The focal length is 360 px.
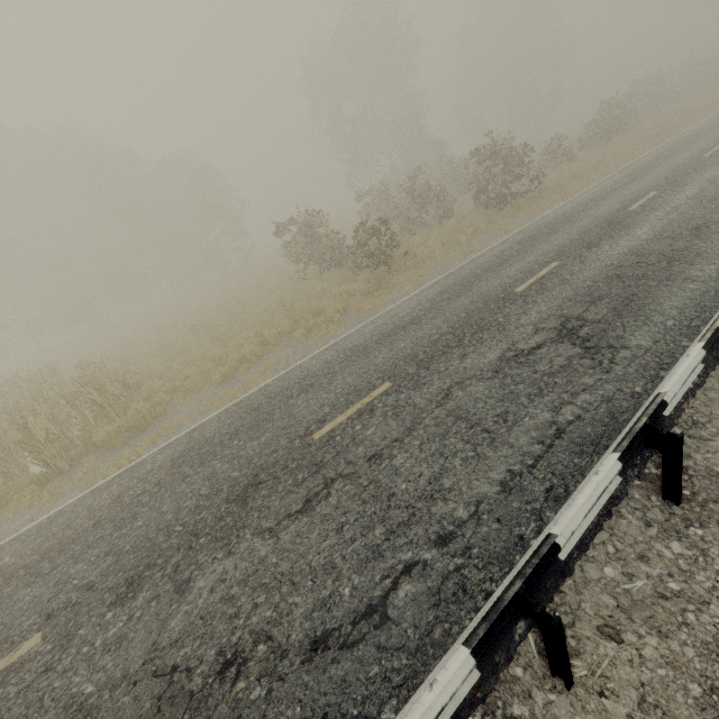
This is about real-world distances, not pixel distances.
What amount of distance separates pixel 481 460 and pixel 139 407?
908cm

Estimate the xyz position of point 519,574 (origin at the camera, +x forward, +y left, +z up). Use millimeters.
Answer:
(2549, -1135, -1525)

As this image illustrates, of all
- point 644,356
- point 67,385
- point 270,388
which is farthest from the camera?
point 67,385

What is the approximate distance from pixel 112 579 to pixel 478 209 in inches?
781

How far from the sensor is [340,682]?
2986 mm

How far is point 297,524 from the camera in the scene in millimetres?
4551

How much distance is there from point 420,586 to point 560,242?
10438 mm

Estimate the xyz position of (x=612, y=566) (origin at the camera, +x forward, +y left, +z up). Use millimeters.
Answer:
(3180, -2241, -1833)

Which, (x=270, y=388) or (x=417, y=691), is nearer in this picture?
(x=417, y=691)

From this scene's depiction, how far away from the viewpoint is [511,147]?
697 inches

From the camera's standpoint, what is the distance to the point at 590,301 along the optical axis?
22.7 feet

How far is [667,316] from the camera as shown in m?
5.78

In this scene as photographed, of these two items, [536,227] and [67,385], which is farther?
[67,385]

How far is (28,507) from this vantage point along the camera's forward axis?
8086 mm

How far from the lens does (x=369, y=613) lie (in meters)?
3.37

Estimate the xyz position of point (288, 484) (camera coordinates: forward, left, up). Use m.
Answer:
(5.26, 1.04, -1.83)

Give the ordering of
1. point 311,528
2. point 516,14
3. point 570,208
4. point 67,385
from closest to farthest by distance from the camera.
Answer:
point 311,528
point 570,208
point 67,385
point 516,14

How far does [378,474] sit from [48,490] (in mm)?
8348

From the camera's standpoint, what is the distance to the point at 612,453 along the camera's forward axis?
3.14m

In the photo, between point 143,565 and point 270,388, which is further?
point 270,388

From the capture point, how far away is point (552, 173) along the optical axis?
2138 centimetres
